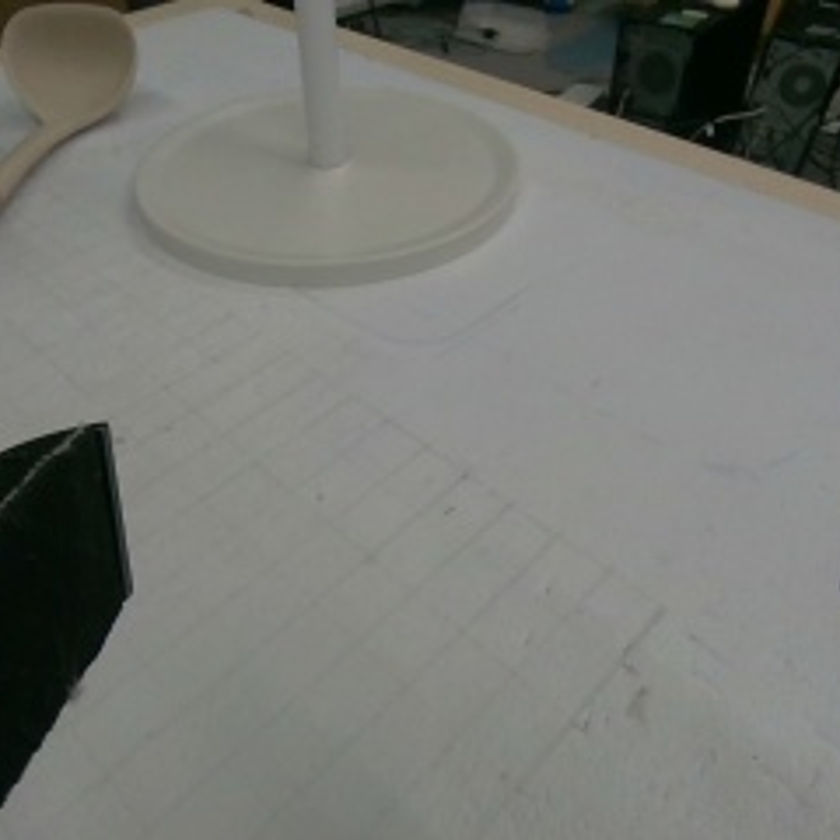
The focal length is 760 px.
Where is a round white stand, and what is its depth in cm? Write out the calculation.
Location: (264, 218)
Endpoints: (138, 200), (515, 178)
Size in pixels = sqrt((515 - 138)^2 + (200 - 178)^2) = 378 px
Actual size ≈ 19.7 cm
Depth = focal length * actual size / size in pixels = 760 * 19.7 / 378 = 39.6 cm
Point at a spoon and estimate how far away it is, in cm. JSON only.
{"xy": [64, 40], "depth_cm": 48.6}
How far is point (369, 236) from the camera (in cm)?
36.2
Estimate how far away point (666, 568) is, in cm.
23.8
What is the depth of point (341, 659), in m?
0.217
